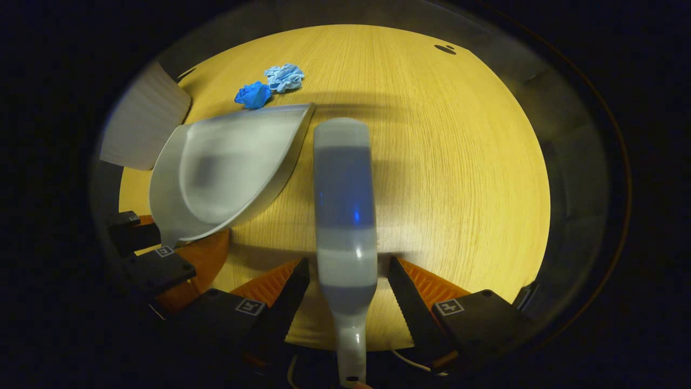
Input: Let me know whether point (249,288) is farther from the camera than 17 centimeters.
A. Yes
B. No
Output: B
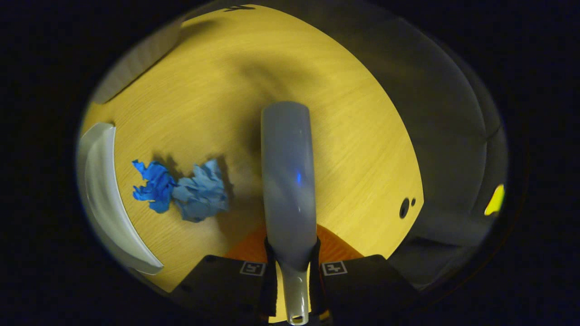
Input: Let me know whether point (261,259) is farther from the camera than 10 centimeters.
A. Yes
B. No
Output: B
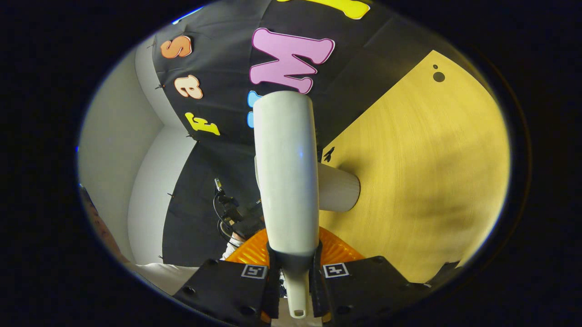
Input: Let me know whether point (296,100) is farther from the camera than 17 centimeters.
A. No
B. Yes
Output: A
